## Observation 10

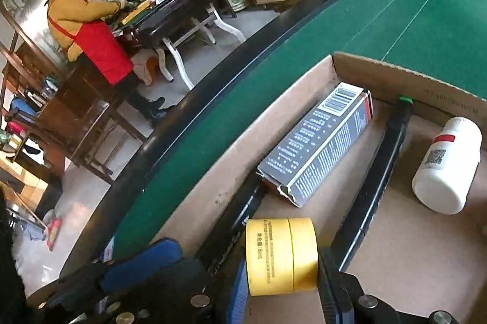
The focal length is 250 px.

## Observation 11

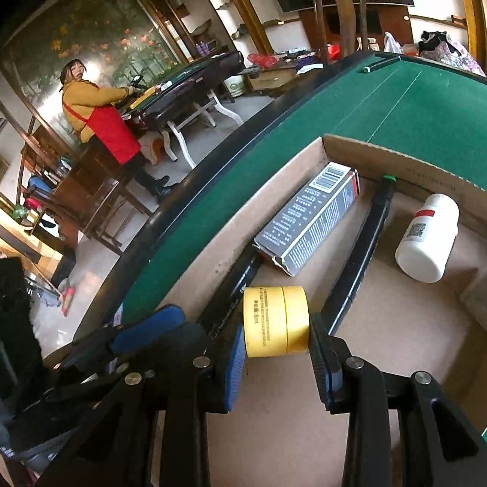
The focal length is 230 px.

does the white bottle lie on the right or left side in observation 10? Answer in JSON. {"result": "right"}
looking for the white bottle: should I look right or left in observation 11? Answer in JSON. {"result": "right"}
